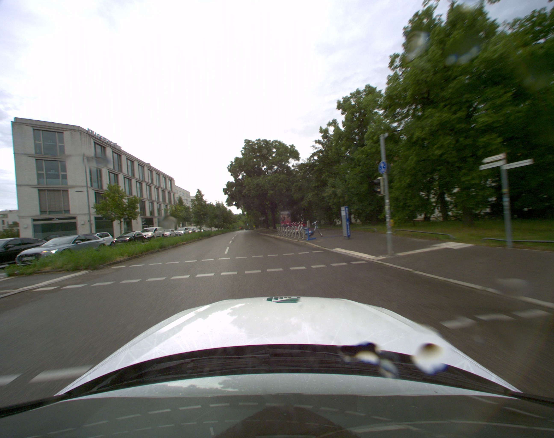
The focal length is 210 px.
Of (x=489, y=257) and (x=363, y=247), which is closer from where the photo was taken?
(x=489, y=257)

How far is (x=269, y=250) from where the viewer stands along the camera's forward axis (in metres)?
10.7

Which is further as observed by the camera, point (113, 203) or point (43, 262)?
point (113, 203)

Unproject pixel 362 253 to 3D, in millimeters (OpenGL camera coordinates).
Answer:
(3108, -1338, -7928)

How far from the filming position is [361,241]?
10.6 metres

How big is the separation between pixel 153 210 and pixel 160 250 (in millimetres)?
44128

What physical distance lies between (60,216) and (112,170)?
11.2 m

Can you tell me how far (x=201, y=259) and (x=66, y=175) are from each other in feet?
142

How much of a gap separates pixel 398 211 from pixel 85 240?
66.7 feet

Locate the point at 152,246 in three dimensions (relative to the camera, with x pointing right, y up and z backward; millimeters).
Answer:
(-8044, -1752, -13021)

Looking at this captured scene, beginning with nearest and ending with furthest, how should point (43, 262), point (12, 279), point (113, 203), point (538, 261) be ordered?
point (538, 261) → point (12, 279) → point (43, 262) → point (113, 203)

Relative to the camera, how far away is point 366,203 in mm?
17417

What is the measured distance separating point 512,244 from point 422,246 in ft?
7.84

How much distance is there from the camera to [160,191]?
55173 millimetres

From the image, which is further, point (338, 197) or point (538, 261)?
point (338, 197)

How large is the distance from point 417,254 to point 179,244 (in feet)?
54.7

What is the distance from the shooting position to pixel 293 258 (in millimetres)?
8168

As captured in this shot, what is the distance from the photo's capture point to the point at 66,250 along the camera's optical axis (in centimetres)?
971

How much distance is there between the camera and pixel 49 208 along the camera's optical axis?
91.4 ft

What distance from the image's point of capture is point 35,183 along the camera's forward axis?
2710 cm

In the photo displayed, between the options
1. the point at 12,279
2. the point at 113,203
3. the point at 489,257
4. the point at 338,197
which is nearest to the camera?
the point at 489,257

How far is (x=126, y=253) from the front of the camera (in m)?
10.4

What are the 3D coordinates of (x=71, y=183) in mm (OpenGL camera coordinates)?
(-29250, 4778, -28994)
